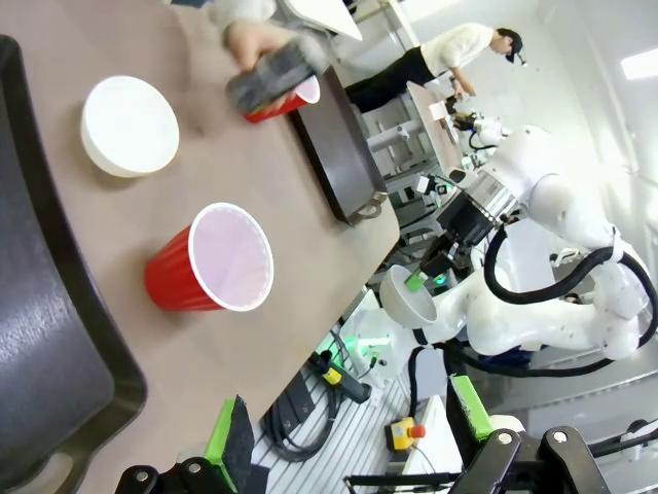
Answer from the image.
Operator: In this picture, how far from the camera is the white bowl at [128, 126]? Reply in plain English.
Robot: Seen from the camera, the white bowl at [128, 126] lies at a depth of 33.5 cm.
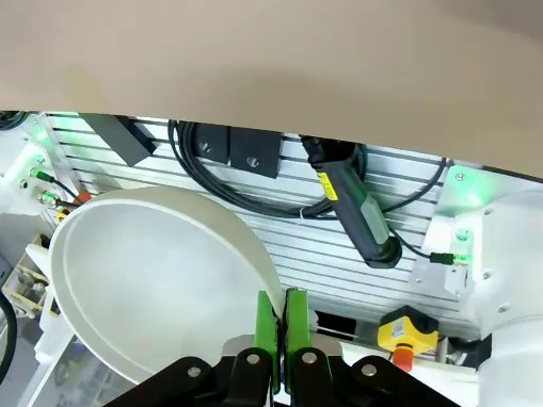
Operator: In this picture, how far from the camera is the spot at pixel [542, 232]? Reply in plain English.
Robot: Seen from the camera, the spot at pixel [542, 232] lies at a depth of 32.9 cm.
